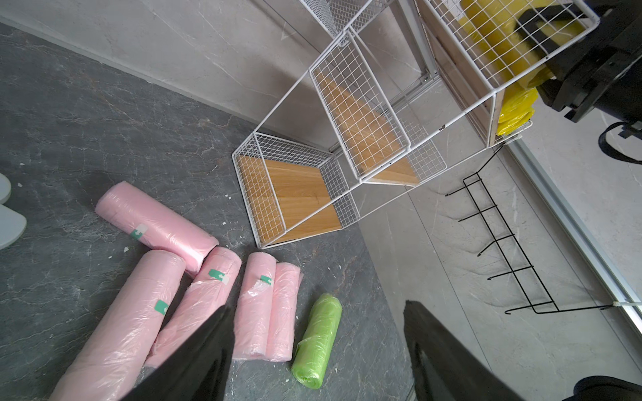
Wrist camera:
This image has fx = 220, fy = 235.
Operator: Question for the scene: gripper goes 72 mm ahead in its facing direction — is the green roll at (315, 346) still beyond it?
Robot: Yes.
Operator: how do i move the hand so it points straight at the longer pink roll at (101, 375), left/right and up/down
(in millimetres) Leave out the unit. Count left and up as positive.
Robot: 186, -128
Operator: How far does the arm still need to advance before the fingertips are even with the longer pink roll at (101, 375)? (in millimetres) Leave out the unit.
Robot: 42
Operator: I need to line up with the green roll at (315, 346). How far sideways? (in millimetres) Leave out the unit. Use signs: + is left.
Robot: 8
